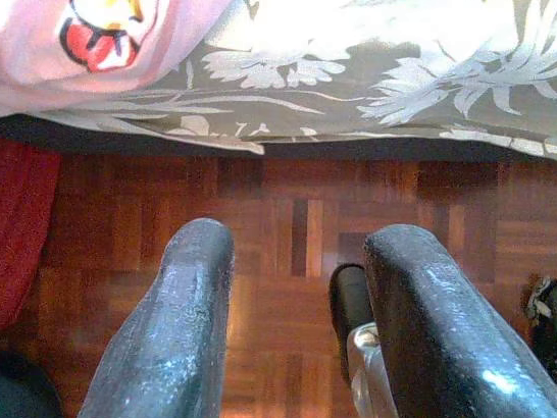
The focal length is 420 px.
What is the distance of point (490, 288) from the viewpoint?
0.664m

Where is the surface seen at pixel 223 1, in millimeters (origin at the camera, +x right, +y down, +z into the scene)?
(-34, -129, 256)

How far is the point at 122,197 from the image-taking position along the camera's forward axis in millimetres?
693

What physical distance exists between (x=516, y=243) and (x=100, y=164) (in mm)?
702

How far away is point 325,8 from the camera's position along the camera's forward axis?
0.887ft

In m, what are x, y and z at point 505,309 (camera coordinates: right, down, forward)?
(0.365, 0.162, 0.662)

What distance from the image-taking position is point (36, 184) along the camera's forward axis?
2.083ft

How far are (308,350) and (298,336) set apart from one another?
2.8cm

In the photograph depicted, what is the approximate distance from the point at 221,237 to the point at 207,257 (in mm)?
14

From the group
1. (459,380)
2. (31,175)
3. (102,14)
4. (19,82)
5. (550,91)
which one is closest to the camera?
(459,380)

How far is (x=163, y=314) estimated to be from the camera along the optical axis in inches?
2.40

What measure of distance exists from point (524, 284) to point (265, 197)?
1.451 ft

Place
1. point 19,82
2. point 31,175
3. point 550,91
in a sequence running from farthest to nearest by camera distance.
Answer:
point 31,175 → point 550,91 → point 19,82

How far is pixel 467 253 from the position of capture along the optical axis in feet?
2.189

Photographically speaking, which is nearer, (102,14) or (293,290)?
(102,14)

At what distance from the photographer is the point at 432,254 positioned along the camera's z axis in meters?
0.080

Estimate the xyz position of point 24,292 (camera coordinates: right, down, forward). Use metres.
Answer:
(-0.424, 0.139, 0.665)

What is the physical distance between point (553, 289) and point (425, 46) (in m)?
0.532

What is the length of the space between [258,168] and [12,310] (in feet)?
1.530

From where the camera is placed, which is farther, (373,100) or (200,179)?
(200,179)

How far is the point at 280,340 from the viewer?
675mm

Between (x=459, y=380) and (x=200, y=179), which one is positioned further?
(x=200, y=179)

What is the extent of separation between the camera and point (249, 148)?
0.465m
